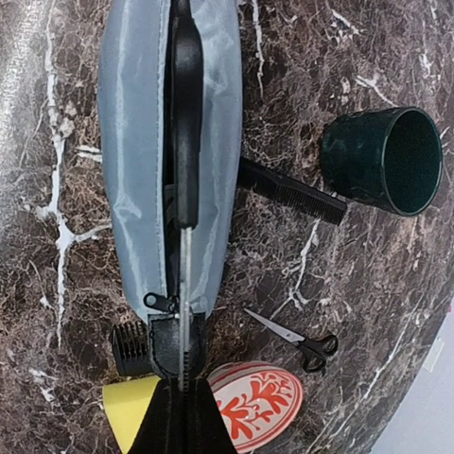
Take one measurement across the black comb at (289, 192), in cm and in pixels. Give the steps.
Real size ≈ 2.4 cm
Endpoints: (284, 204), (295, 180)
Size in the image = √((295 − 284)² + (204 − 180)²) = 26 px
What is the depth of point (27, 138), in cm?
21.5
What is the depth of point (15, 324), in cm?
24.4
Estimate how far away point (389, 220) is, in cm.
32.0
